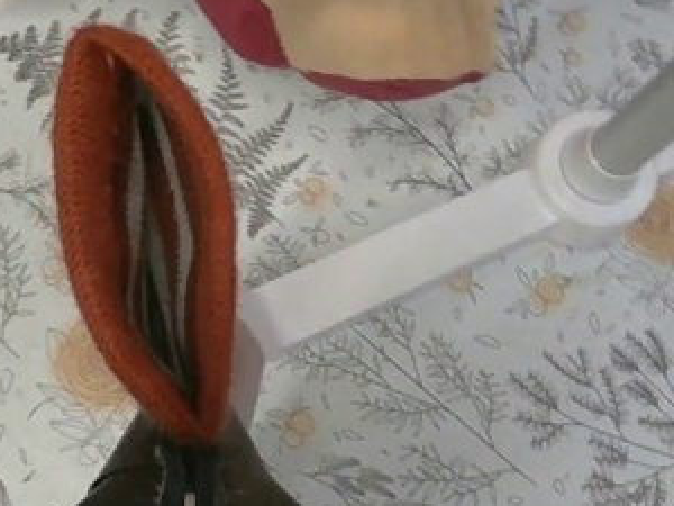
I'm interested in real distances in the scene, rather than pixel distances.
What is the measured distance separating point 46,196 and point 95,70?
0.312m

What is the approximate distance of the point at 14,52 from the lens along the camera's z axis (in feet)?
1.474

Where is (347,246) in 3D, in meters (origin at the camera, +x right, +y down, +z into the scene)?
(0.003, -0.003, 0.430)

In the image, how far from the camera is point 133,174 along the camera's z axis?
0.134 m

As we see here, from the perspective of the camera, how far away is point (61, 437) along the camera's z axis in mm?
399

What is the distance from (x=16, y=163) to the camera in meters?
0.433

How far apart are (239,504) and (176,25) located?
15.86 inches

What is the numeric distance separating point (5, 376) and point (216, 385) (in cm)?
31.0

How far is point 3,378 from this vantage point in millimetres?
402

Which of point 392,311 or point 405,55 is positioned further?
point 392,311

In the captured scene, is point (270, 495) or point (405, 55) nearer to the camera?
point (270, 495)

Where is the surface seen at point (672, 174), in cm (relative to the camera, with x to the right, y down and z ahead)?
(15.5, -3.6, 48.5)

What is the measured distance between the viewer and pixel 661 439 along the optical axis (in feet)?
1.477

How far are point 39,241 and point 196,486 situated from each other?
342 mm

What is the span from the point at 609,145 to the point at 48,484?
0.273 m

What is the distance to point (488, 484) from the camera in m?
0.429

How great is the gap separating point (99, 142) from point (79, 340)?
0.298 m

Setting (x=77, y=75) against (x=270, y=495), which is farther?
(x=77, y=75)

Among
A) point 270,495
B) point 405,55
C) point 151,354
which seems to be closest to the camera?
point 270,495

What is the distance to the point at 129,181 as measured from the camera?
134 mm

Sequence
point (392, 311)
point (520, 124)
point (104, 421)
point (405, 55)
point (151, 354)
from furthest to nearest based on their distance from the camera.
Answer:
point (520, 124)
point (392, 311)
point (104, 421)
point (405, 55)
point (151, 354)

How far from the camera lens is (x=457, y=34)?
0.328m

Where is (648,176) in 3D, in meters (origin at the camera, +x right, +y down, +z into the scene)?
(0.137, -0.033, 0.460)
